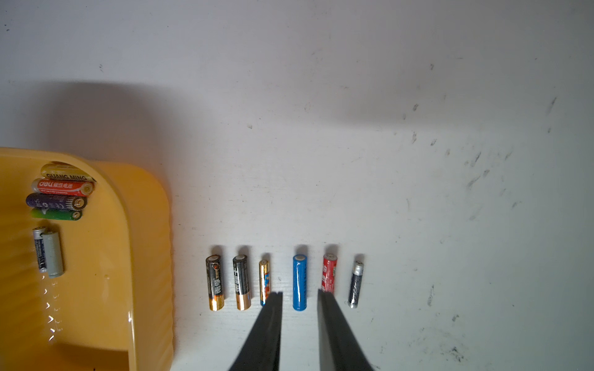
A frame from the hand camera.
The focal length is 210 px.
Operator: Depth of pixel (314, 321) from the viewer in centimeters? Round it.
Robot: Around 21 cm.
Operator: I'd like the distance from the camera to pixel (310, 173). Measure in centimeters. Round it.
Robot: Around 20 cm.
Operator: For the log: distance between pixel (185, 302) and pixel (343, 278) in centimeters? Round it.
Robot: Around 17 cm.
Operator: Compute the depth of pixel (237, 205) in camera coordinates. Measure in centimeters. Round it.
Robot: Pixel (237, 205) sits about 20 cm away.
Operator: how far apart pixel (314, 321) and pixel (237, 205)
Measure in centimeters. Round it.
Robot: Roughly 14 cm in a straight line.
